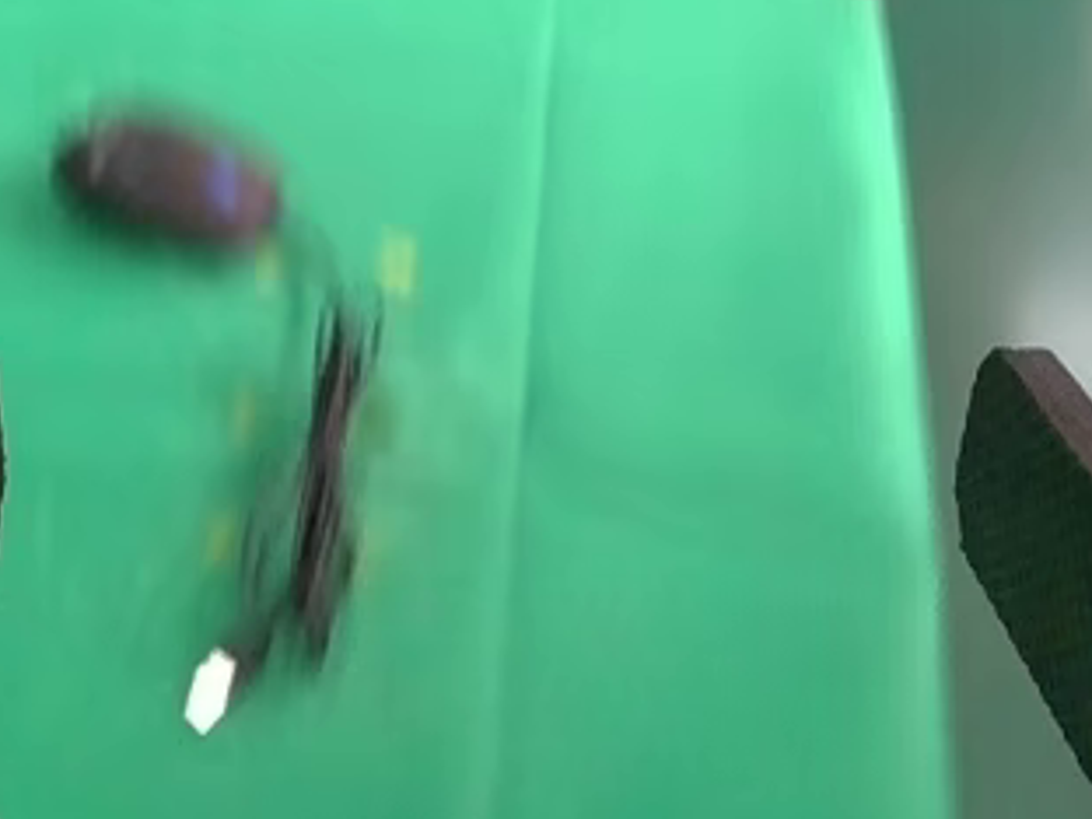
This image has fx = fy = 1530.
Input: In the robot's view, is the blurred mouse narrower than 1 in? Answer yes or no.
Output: no
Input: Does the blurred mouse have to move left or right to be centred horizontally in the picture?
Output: right
